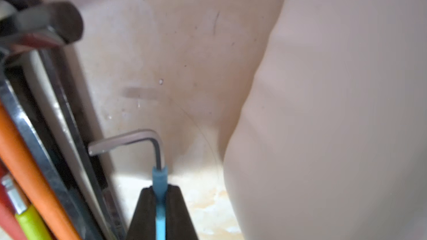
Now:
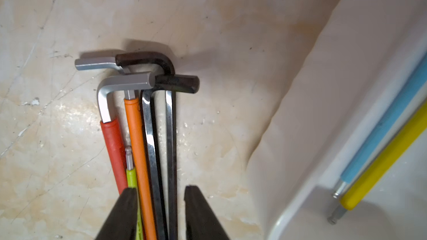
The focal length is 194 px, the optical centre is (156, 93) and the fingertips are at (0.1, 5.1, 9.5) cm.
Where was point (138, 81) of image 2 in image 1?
out of view
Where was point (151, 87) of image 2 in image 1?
out of view
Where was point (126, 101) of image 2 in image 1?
out of view
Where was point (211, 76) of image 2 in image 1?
[132, 13]
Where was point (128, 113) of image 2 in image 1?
out of view
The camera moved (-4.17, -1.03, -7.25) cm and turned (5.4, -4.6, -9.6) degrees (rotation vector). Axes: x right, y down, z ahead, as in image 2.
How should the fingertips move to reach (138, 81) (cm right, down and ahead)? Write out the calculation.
Same point in image 1: out of view, so can't triangulate
Estimated depth ≈ 12.7 cm
Right of the camera = (x - centre x) × depth / focal length = (138 - 156) × 12.7 / 194 = -1.2 cm
Down from the camera = (y - centre y) × depth / focal length = (81 - 93) × 12.7 / 194 = -0.8 cm
From the fingertips = (right, down, depth) - fingertips = (-1.2, -0.8, 12.7) - (0.1, 5.1, 9.5) = (-1.3, -5.9, 3.2) cm
Would closing now pinch that exact spot? no
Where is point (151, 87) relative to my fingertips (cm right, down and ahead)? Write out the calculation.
Same point in image 1: out of view, so can't triangulate
Estimated depth ≈ 12.7 cm
Right of the camera = (x - centre x) × depth / focal length = (151 - 156) × 12.7 / 194 = -0.3 cm
Down from the camera = (y - centre y) × depth / focal length = (87 - 93) × 12.7 / 194 = -0.4 cm
From the fingertips = (right, down, depth) - fingertips = (-0.3, -0.4, 12.7) - (0.1, 5.1, 9.5) = (-0.4, -5.5, 3.2) cm
Would closing now pinch that exact spot? no
